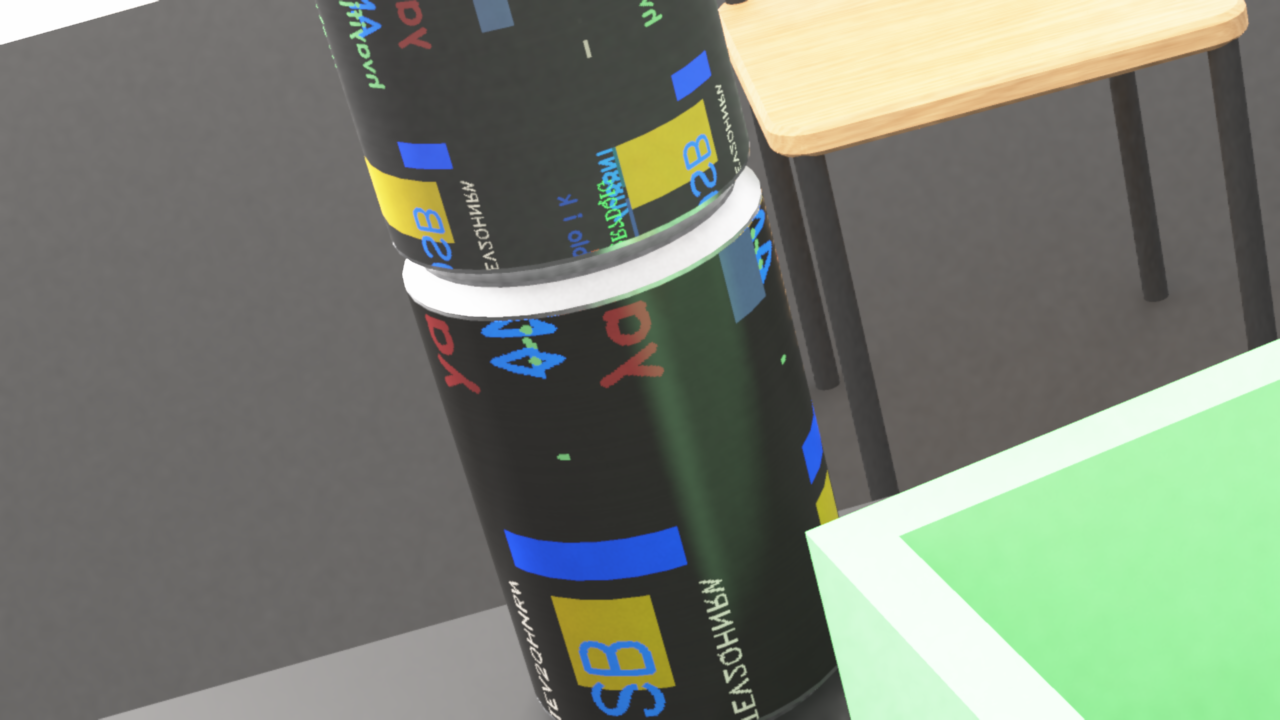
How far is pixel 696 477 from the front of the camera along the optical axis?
444 millimetres

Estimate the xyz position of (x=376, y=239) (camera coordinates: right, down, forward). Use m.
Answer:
(-0.378, -0.173, 3.265)

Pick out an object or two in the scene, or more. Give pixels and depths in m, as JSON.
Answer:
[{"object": "can", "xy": [645, 471], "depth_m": 0.441}]

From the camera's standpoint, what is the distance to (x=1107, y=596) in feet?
1.33

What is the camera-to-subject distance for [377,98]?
420mm

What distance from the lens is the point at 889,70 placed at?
81.39 inches

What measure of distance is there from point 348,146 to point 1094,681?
10.846 feet

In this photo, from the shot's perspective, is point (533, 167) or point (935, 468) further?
point (935, 468)

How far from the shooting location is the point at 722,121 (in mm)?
433

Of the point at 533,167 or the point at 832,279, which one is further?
the point at 832,279

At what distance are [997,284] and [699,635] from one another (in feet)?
7.39

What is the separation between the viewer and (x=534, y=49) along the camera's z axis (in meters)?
0.40

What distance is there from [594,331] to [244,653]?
1.98 metres

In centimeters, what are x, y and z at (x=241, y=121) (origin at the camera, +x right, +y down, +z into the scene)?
(-68.1, -40.8, 389.3)

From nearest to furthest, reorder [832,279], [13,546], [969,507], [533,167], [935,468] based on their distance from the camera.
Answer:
[969,507] < [533,167] < [832,279] < [935,468] < [13,546]

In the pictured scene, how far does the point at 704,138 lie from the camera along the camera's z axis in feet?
1.40

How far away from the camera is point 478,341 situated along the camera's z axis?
17.11 inches

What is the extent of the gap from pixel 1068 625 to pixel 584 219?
114 millimetres
